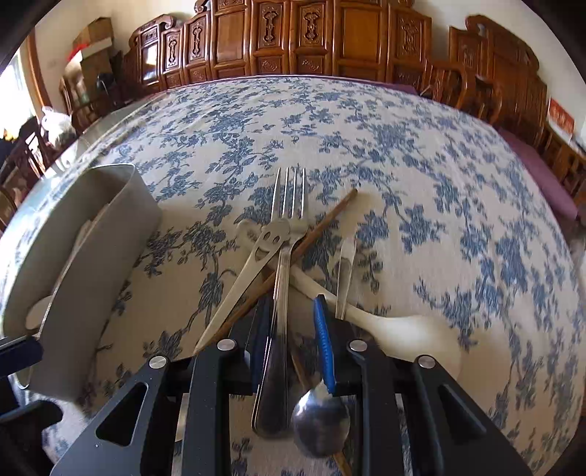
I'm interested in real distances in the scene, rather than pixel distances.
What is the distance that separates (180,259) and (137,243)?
0.044 meters

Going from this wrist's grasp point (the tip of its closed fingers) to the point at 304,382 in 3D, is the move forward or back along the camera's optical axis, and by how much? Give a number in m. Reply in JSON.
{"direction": "back", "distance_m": 0.026}

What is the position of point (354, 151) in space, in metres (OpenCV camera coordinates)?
(0.068, -0.104, 0.223)

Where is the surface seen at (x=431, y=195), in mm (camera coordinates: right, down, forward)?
(134, -50, 183)

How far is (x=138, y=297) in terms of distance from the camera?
136 millimetres

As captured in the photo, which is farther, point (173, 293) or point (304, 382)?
point (173, 293)

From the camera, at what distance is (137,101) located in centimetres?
106.3

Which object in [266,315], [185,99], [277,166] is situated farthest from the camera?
[185,99]

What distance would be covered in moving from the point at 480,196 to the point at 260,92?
0.426m

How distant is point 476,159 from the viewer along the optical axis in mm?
229

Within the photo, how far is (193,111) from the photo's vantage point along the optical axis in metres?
0.346

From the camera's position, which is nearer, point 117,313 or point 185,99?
point 117,313

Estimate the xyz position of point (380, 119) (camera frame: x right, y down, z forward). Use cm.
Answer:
(13.4, -19.2, 28.1)

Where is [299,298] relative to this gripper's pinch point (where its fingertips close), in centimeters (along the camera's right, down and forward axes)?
(0.3, -0.5, 0.4)

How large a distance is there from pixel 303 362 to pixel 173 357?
7.9cm

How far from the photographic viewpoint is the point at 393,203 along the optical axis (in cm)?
17.7

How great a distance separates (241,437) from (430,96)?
109.4cm

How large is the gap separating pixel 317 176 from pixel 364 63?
1.051m

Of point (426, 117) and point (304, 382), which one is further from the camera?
point (426, 117)

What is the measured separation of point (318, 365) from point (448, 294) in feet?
0.329

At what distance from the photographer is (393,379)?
6.2cm

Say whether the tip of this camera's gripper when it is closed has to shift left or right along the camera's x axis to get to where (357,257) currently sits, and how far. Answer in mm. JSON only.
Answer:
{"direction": "right", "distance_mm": 43}

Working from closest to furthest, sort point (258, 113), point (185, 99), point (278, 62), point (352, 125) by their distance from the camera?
point (352, 125) → point (258, 113) → point (185, 99) → point (278, 62)

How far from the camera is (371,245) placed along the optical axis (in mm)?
154

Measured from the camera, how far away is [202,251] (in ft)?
0.516

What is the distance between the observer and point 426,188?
18.8 cm

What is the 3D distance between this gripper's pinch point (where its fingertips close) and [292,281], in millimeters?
19
